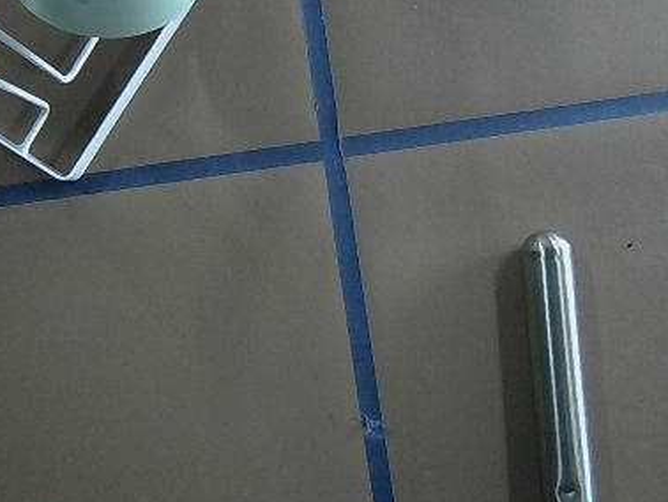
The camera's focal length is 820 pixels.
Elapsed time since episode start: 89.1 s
> From this vantage point, how far off is pixel x=421, y=414? A rough figure will do.
~40cm
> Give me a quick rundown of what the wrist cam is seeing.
A brown-grey surface is divided by two crossing strips of blue tape. A shiny metal cylindrical object with a rounded end lies at the lower right. At the upper left there's part of a white wire rack with a pale green rounded item at the top edge.
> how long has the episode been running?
It's been running for 89.1 s.
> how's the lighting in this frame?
It's fairly dim, with soft shadows beside the metal object.
> camera to the steel rod at x=562, y=410 distance pls
A rough figure will do.
~38cm
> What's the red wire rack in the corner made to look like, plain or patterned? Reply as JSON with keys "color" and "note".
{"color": "white", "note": "The wire rack is white, not red, and looks plain."}
